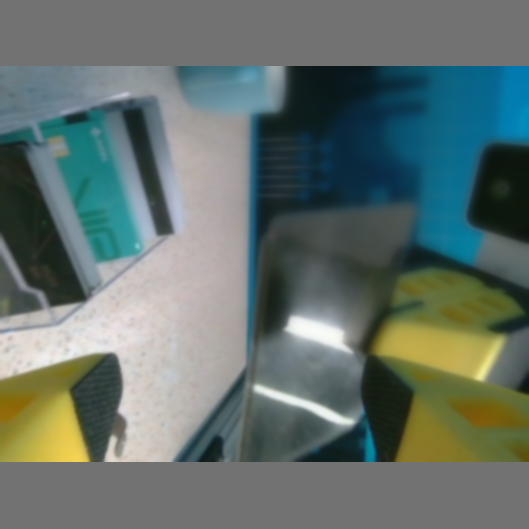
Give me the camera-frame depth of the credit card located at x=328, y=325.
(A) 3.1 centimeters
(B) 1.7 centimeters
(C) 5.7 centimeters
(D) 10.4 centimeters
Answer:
(D) 10.4 centimeters
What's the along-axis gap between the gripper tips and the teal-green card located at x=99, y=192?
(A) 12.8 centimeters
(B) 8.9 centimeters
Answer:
(A) 12.8 centimeters
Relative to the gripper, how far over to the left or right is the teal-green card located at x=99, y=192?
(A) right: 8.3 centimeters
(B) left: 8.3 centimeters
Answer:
(B) left: 8.3 centimeters
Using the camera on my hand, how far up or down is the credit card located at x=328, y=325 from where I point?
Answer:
up: 0.4 centimeters
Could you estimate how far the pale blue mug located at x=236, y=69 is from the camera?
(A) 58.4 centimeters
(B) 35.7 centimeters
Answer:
(B) 35.7 centimeters
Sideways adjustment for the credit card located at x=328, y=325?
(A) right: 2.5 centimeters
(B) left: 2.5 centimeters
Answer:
(A) right: 2.5 centimeters
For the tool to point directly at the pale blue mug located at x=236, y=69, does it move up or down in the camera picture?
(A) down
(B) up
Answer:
(B) up
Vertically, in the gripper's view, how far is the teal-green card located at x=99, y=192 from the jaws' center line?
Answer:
up: 0.5 centimeters
